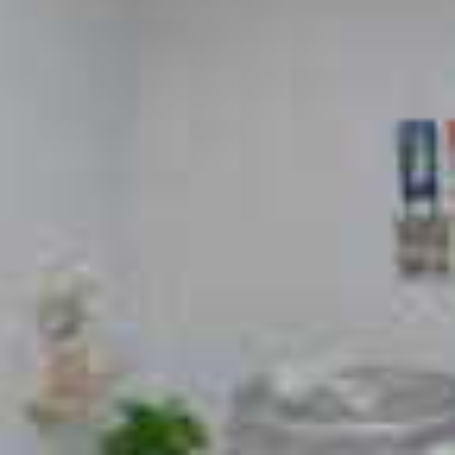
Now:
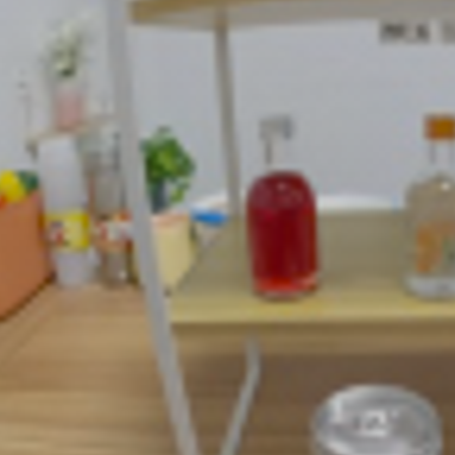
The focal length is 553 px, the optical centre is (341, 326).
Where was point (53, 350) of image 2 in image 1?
out of view
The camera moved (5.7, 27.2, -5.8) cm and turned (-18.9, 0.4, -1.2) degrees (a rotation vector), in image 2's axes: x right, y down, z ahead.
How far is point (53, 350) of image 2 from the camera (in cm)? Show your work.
Same point in image 1: out of view, so can't triangulate
Depth by eye: about 58.6 cm
